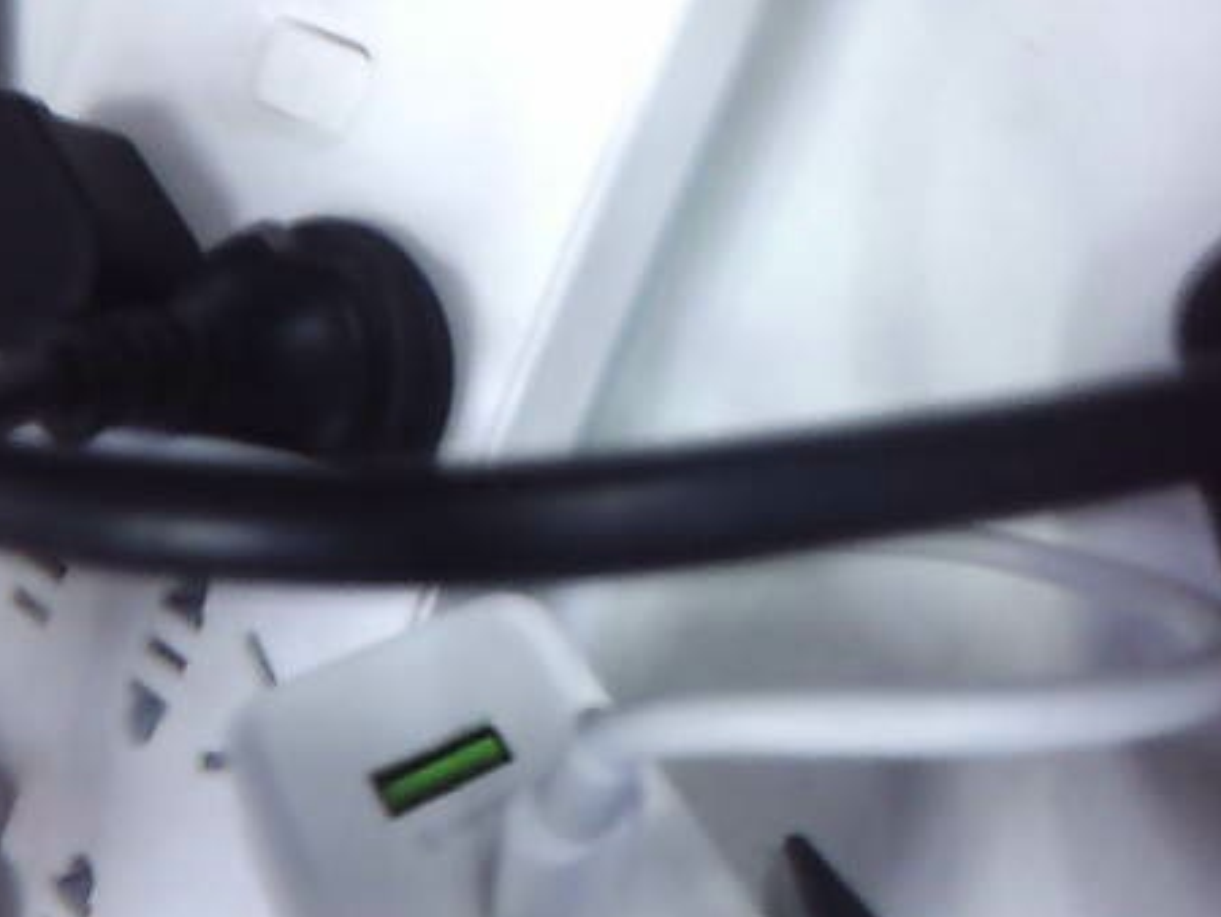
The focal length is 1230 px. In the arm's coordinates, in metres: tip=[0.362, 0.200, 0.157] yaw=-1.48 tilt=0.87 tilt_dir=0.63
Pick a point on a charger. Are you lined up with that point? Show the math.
Charger: at (468, 845)
Where the gripper would land if lowered vertically: (391, 858)
Offset right in the image ≈ 0.005 m
Offset up in the image ≈ 0.002 m
Image right, in the arm's axes = (cos(yaw), sin(yaw)) = (cos(-1.48), sin(-1.48)) = (0.091, -0.996)
Image up, in the arm's axes = (-sin(yaw), cos(yaw)) = (0.996, 0.091)
Move = offset right · image right + offset up · image up = 0.005 · (0.091, -0.996) + 0.002 · (0.996, 0.091) = (0.002, -0.005) m
Target = tip + move = (0.362, 0.200) + (0.002, -0.005) = (0.364, 0.195) m
Distance to move = √(0.002² + (-0.005)²) = 0.005 m
Lined up (within 0.02 m)? 0.005 < 0.02, so yes
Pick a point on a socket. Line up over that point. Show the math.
Socket: at (71, 693)
Where the gripper would land if lowered vertically: (391, 858)
Offset right in the image ≈ -0.078 m
Offset up in the image ≈ 0.006 m
Image right, in the arm's axes = (cos(yaw), sin(yaw)) = (cos(-1.48), sin(-1.48)) = (0.091, -0.996)
Image up, in the arm's axes = (-sin(yaw), cos(yaw)) = (0.996, 0.091)
Move = offset right · image right + offset up · image up = -0.078 · (0.091, -0.996) + 0.006 · (0.996, 0.091) = (-0.001, 0.078) m
Target = tip + move = (0.362, 0.200) + (-0.001, 0.078) = (0.361, 0.278) m
Distance to move = √((-0.001)² + 0.078²) = 0.078 m
Lined up before the move (within 0.02 m)? 0.078 ≥ 0.02, so no
